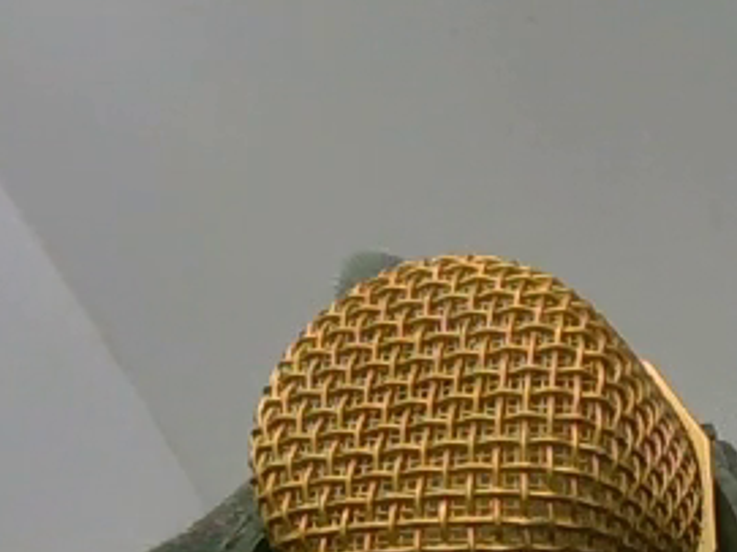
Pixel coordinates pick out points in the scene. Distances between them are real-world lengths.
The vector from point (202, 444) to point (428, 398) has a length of 1.09 m.
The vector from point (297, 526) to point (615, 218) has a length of 0.72 m.
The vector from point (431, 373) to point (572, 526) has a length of 0.02 m.
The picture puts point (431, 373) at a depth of 0.12 m.
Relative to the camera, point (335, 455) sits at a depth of 0.12 m.
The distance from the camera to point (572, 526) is 0.11 m.
